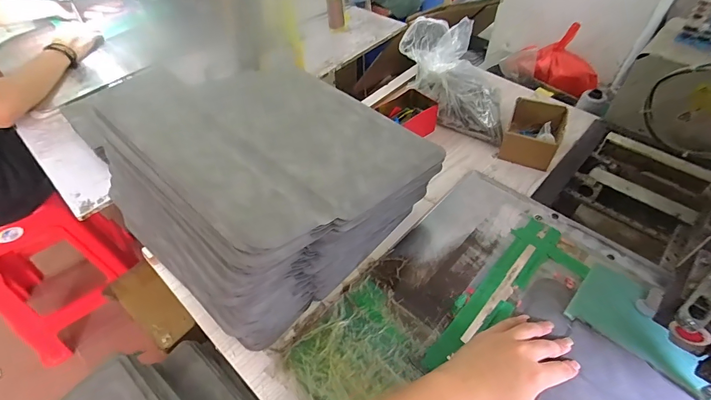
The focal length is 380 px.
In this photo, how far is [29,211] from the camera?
3.281ft

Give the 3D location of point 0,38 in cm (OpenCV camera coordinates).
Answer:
(-103.3, -47.0, 110.0)

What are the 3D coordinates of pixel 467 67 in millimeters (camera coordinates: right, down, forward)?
(215, -253, 726)

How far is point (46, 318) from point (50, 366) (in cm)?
20.2

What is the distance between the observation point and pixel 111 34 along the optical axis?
1.21 m

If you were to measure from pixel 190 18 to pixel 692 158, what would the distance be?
144.0 centimetres

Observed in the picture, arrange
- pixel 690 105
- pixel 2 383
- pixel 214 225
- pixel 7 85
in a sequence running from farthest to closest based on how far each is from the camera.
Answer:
pixel 2 383 → pixel 7 85 → pixel 690 105 → pixel 214 225

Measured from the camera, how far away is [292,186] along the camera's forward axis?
0.42m

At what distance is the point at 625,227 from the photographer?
0.62m

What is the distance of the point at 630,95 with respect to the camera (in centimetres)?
67.8

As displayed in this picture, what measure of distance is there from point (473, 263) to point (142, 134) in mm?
465

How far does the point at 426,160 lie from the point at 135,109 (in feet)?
1.23

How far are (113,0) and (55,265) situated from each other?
1013 mm

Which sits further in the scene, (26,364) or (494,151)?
(26,364)

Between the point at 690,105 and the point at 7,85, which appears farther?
the point at 7,85

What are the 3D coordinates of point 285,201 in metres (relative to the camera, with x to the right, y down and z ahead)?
(-0.074, 0.002, 0.397)

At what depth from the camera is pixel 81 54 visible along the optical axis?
1042 mm

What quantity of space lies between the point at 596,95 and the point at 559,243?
42.5 cm

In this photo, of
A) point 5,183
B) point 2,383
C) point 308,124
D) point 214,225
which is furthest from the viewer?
point 2,383

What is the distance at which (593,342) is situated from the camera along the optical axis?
1.564 feet

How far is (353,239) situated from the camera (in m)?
0.49

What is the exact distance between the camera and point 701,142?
27.95 inches

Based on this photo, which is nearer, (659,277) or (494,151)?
(659,277)
